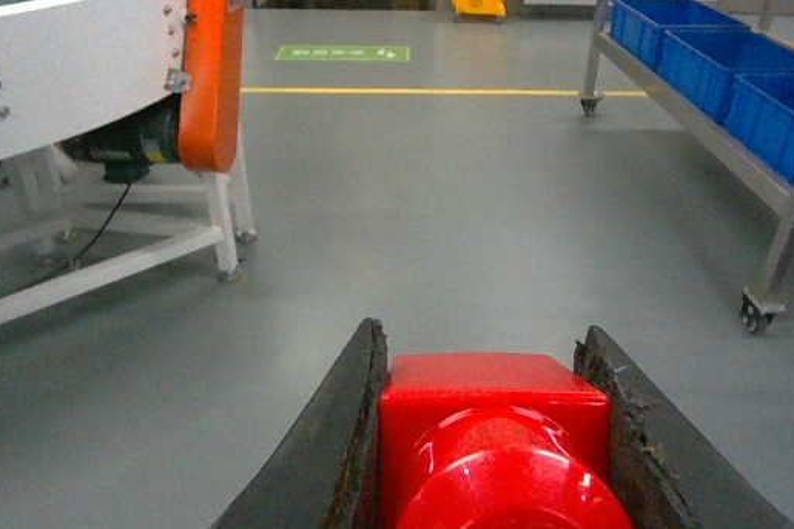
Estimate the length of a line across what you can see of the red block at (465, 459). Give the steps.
Physical size ≈ 3.1 cm
Opposite edges: (381, 459), (608, 459)
Size in pixels = 608 − 381 = 227 px
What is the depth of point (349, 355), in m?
0.082
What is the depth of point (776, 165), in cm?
158.2
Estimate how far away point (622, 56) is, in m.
2.455
